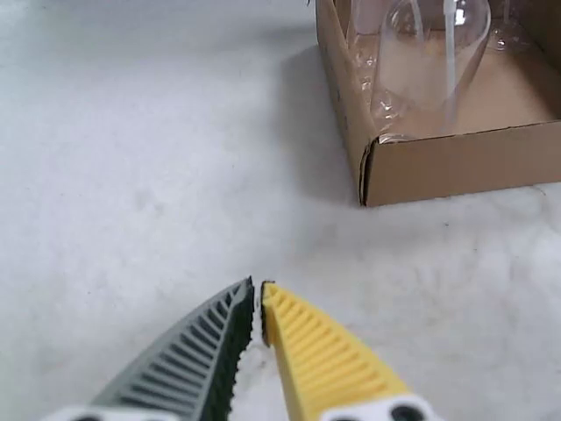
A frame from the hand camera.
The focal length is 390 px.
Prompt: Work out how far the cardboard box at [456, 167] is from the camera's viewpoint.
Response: 19.2 cm

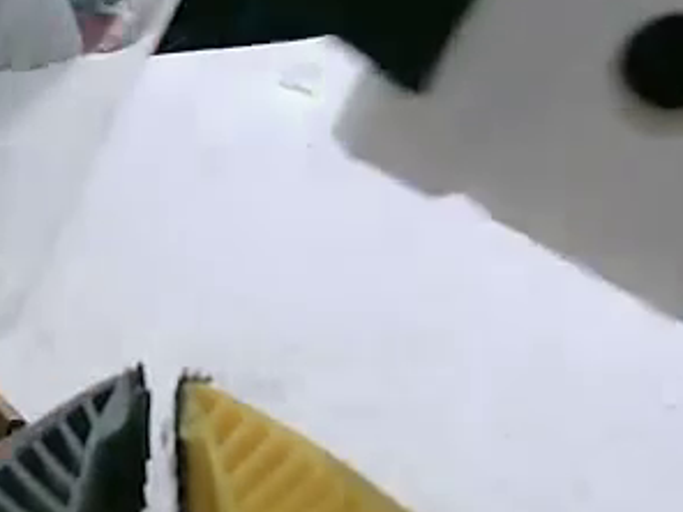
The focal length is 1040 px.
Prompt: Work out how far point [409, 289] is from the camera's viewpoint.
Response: 46.8 cm

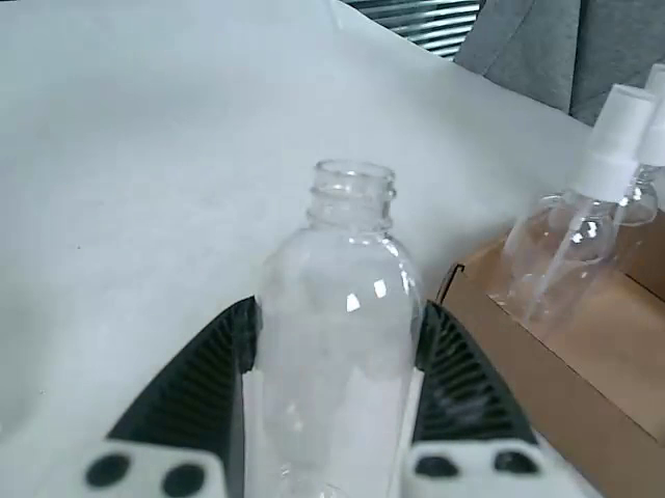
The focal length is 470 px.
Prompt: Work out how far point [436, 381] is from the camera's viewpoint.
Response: 10.0 cm

